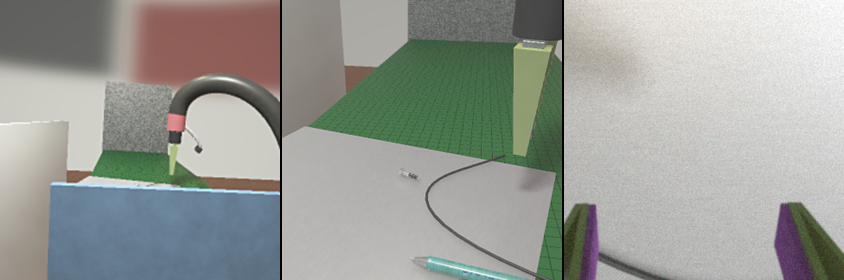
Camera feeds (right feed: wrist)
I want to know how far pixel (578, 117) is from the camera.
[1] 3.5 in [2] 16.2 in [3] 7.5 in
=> 3
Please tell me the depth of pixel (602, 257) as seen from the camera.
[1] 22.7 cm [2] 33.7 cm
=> 1
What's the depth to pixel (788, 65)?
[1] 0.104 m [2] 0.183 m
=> 2
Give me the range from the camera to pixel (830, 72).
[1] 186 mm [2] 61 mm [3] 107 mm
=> 1
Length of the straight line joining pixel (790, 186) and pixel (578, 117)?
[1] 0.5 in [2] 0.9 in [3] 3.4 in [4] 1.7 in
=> 3
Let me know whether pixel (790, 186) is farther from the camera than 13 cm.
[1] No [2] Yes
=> 2
